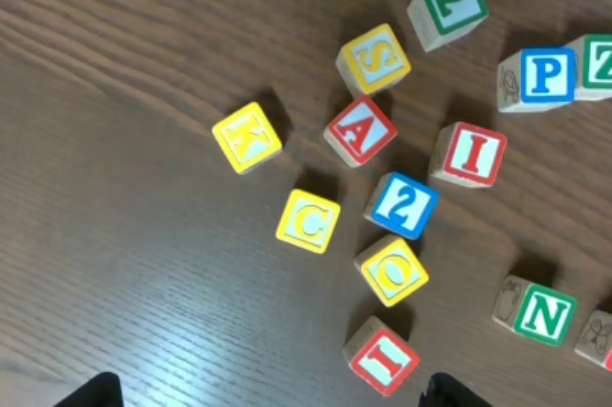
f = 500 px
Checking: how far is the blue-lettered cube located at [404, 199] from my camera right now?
28 cm
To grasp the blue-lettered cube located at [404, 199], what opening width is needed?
3 cm
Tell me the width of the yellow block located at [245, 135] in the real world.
3 cm
